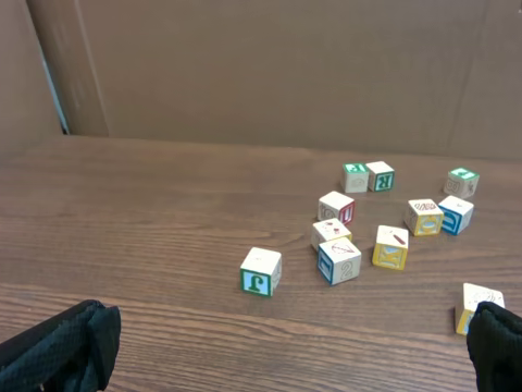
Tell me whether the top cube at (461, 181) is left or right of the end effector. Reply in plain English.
The side of the gripper that the top cube at (461, 181) is on is the right.
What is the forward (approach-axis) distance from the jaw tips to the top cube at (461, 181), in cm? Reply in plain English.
The approach depth from the fingertips to the top cube at (461, 181) is about 35.1 centimeters.
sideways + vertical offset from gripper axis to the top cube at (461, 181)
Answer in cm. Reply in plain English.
In the tool frame, pointing the fingers straight at the top cube at (461, 181) calls for a shift of 23.5 centimeters right and 11.1 centimeters down.
